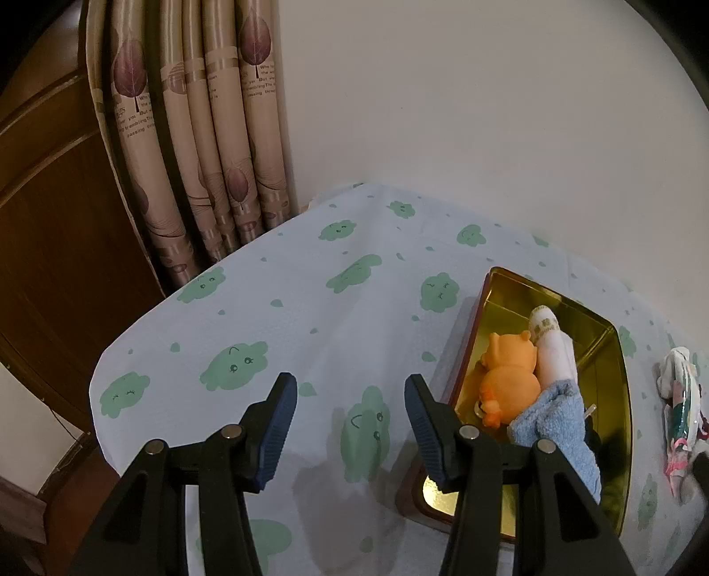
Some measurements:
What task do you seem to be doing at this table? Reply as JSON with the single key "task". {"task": "probably moving items into or out of the tray"}
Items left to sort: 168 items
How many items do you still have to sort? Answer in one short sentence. I still have 168 items to sort.
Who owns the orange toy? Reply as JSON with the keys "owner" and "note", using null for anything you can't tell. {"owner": null, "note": "I can't tell who owns it from a photo."}
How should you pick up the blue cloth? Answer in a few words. Pinch a fold and lift gently.
Report the point-to-point distance between the blue towel at pixel <563, 426> and the orange plush at pixel <510, 377>. Measure in mm. ~56 mm
